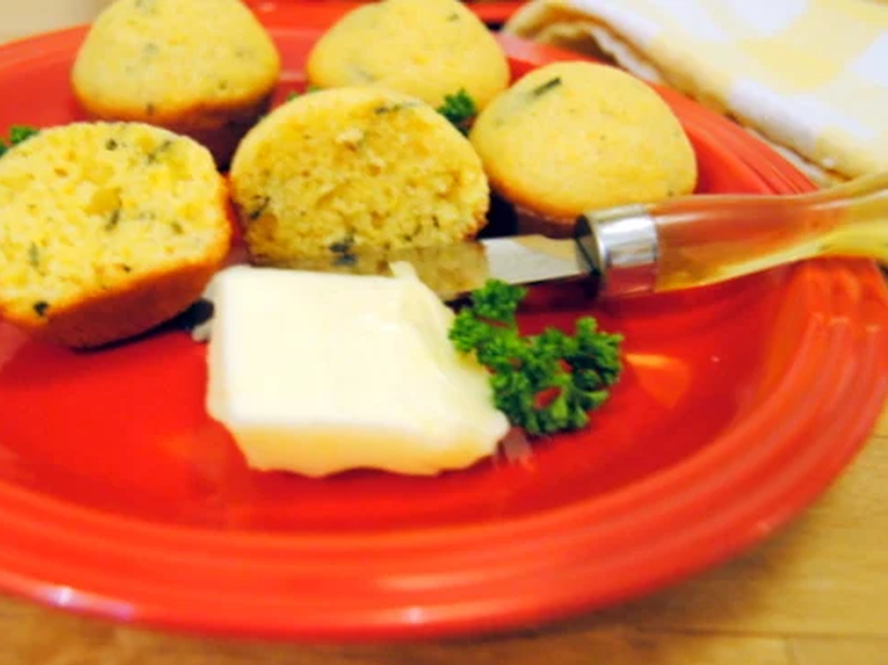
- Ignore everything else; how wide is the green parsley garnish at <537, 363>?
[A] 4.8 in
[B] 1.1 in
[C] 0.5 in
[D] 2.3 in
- B
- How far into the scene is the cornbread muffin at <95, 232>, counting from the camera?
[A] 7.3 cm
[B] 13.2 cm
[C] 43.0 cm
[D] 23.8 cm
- D
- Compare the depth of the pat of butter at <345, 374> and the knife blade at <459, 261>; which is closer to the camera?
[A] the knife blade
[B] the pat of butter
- B
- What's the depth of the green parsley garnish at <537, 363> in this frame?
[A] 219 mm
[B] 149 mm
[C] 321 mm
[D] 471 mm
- A
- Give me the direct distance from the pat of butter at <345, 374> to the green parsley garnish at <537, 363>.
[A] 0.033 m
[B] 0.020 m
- A
